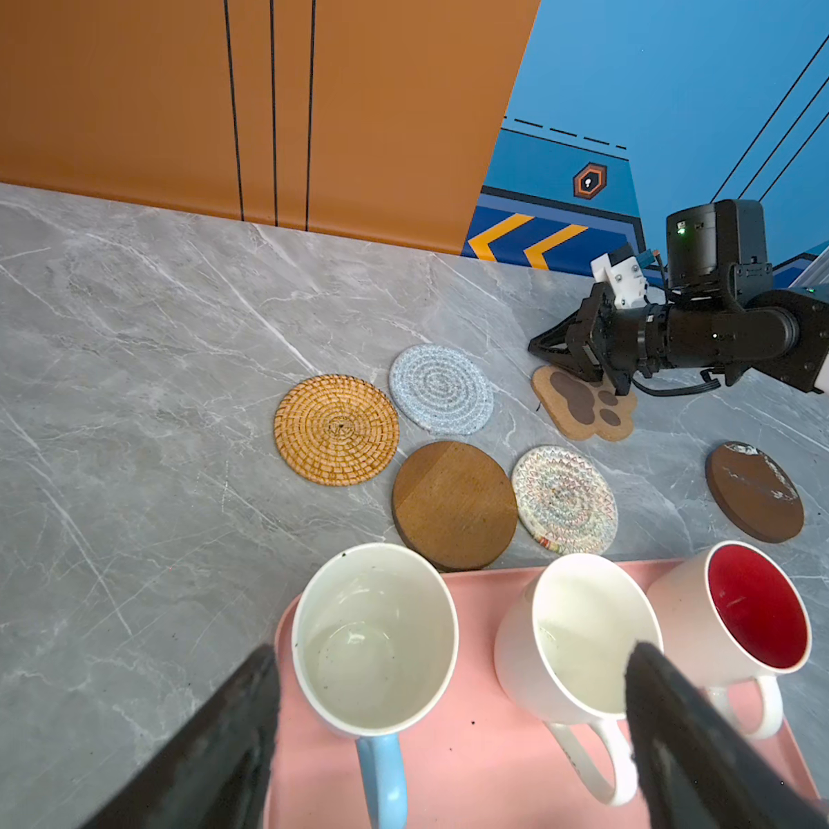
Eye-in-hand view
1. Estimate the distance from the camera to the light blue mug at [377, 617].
0.307 metres, roughly.
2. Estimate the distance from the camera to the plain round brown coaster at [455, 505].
0.389 metres, roughly.
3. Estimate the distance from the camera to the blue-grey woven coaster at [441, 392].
0.462 metres, roughly.
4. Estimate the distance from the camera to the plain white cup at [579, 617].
0.319 metres, roughly.
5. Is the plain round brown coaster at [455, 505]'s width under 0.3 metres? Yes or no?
yes
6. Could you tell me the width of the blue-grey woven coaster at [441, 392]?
Around 0.106 metres across.
